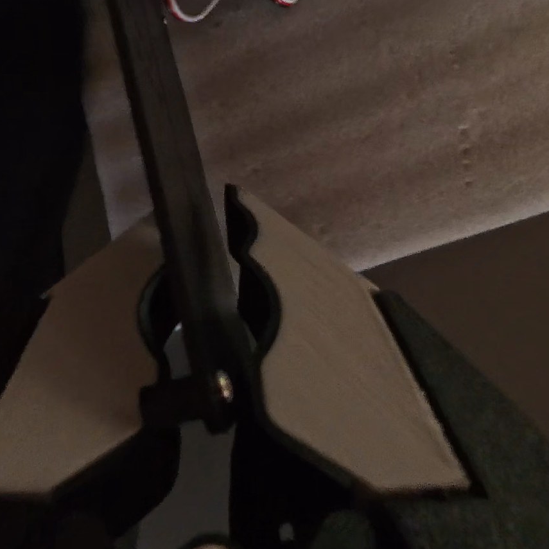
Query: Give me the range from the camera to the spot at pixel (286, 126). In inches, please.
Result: 8.3 in
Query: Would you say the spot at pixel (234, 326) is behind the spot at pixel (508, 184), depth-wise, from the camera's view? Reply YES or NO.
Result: NO
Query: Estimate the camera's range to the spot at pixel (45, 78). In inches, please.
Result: 9.0 in
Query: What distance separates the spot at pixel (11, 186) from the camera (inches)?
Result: 8.6 in
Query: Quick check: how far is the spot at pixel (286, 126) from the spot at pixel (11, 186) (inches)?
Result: 4.9 in
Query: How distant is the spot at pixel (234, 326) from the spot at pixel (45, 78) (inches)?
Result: 7.5 in
